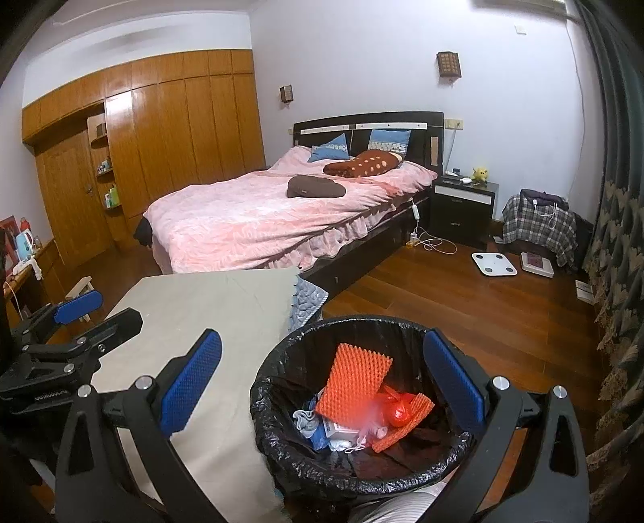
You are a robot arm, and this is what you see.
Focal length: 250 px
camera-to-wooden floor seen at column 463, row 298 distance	1188 mm
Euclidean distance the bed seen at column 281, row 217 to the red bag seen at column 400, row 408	883 mm
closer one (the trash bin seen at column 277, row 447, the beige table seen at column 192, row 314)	the trash bin
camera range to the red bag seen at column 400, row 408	348 mm
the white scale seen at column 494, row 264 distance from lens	1390 mm
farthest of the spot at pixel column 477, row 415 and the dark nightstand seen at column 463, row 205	the dark nightstand seen at column 463, row 205
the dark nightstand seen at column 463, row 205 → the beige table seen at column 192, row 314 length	1770 mm
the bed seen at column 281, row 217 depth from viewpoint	1046 mm
